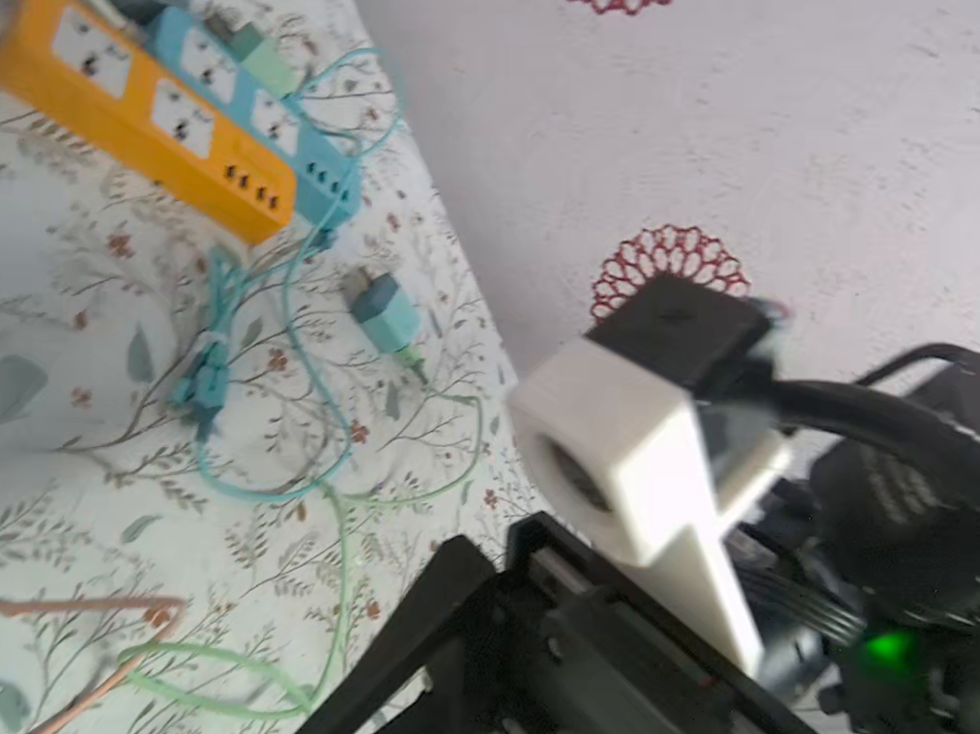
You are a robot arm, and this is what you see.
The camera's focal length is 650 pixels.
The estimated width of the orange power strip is 56 mm.
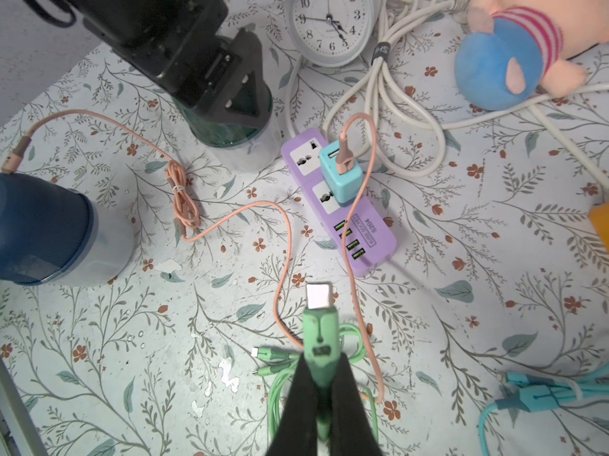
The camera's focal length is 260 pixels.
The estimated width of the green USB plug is 11 mm.
